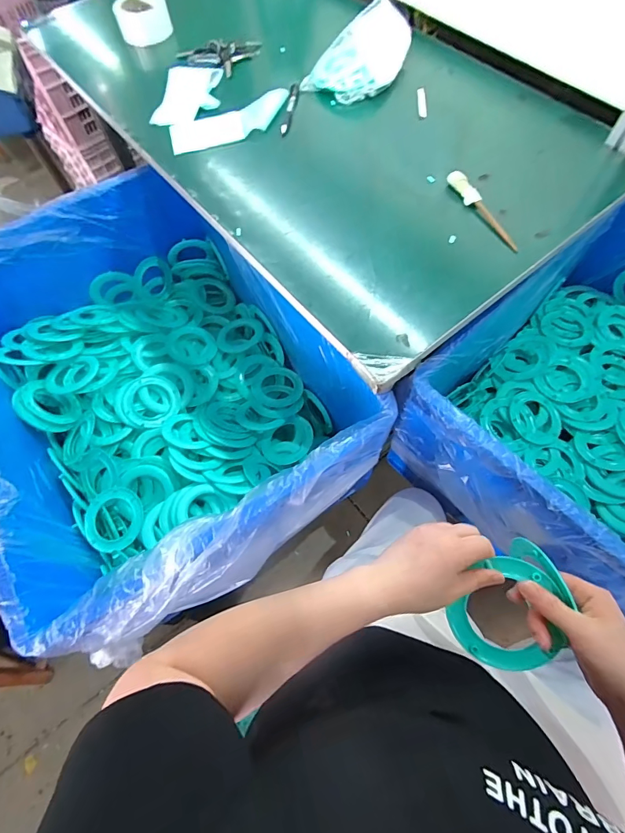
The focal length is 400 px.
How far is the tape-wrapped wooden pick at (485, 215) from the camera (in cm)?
58.5
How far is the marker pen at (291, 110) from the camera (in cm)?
72.1
